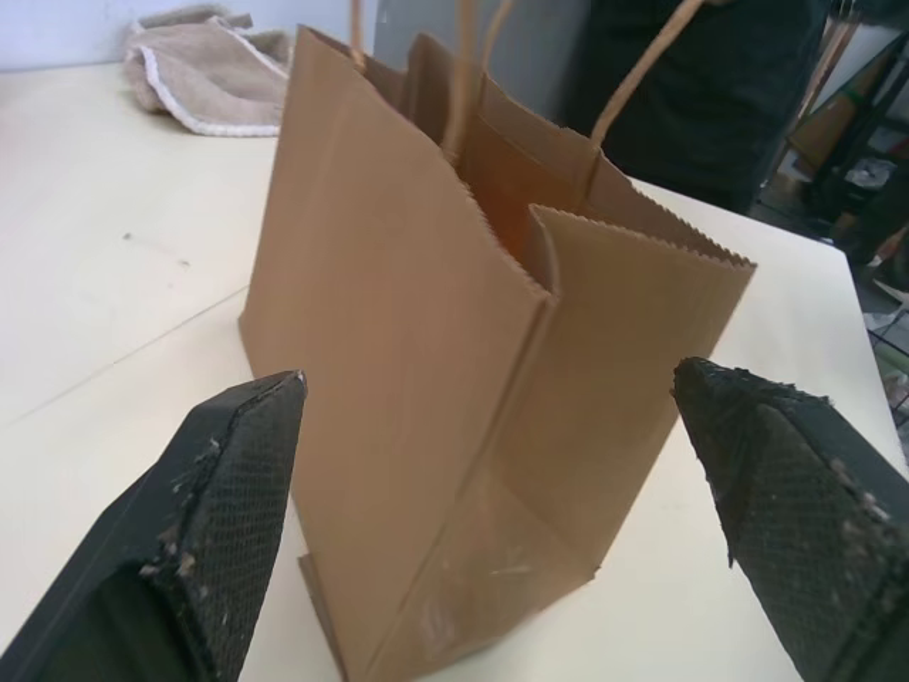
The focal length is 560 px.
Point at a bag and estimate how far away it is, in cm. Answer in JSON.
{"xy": [490, 412], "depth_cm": 11.7}
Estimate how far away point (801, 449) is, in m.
0.07
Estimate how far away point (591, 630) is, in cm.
21.4
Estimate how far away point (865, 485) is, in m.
0.06
